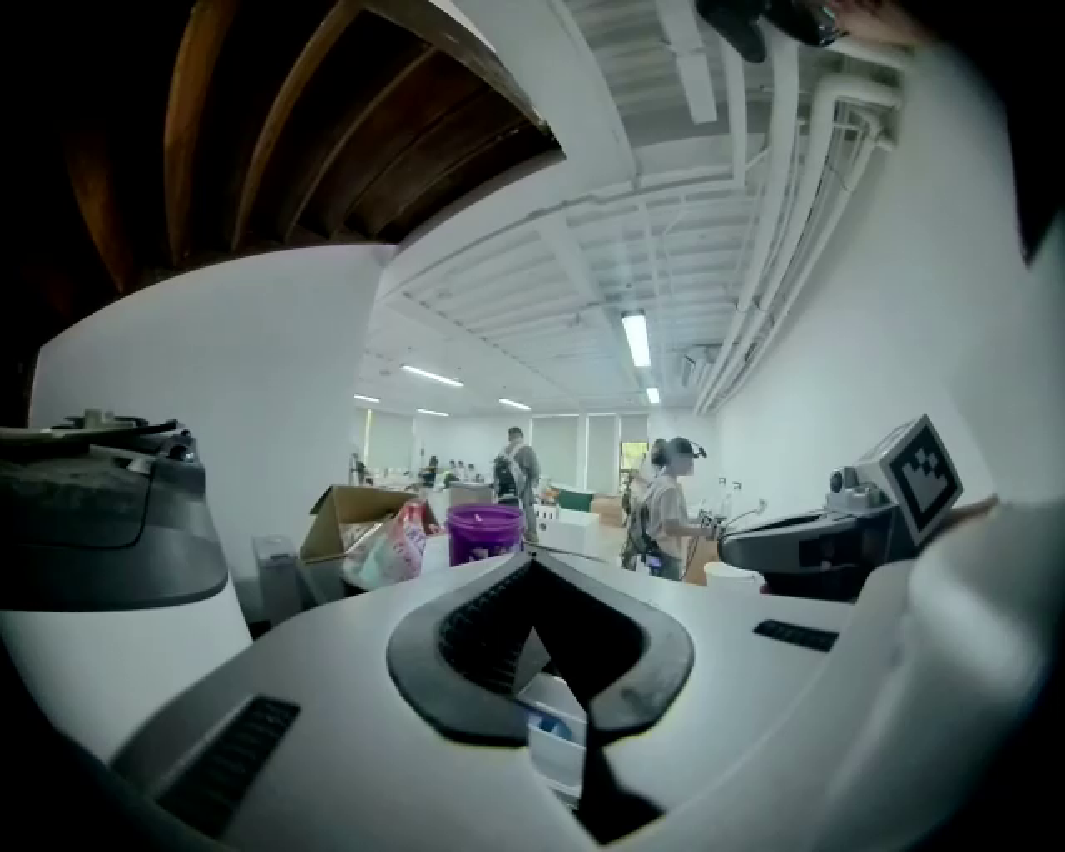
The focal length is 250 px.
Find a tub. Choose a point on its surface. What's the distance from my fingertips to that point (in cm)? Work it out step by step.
Where the fingertips would meet: pixel (547, 545), depth ≈ 11.0 cm
Tub: pixel (485, 534), depth ≈ 43.2 cm
Ahead = object depth - fingertip depth = 43.2 - 11.0 = 32.2 cm
Right of the fingertips ≈ -9.0 cm
Down from the fingertips ≈ 13.7 cm
Total distance = √(ahead² + right² + down²) = √(32.2² + (-9.0)² + 13.7²) = 36.1 cm
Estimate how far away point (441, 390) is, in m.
4.645
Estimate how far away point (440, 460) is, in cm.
487.4
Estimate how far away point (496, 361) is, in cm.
375.3
